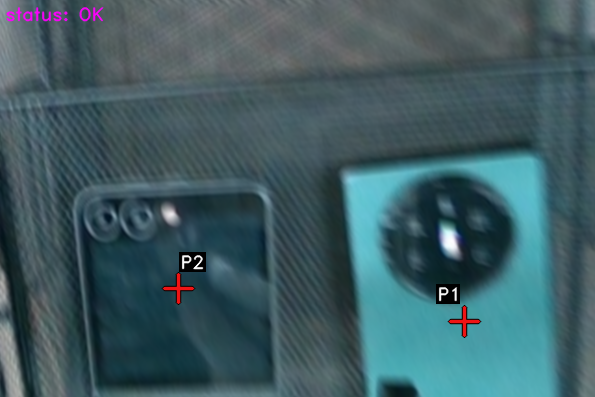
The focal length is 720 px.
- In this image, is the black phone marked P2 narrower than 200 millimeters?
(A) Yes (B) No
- A
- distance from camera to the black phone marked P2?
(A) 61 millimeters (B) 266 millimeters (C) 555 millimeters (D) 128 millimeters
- B
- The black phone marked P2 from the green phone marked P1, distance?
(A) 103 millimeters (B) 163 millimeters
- A
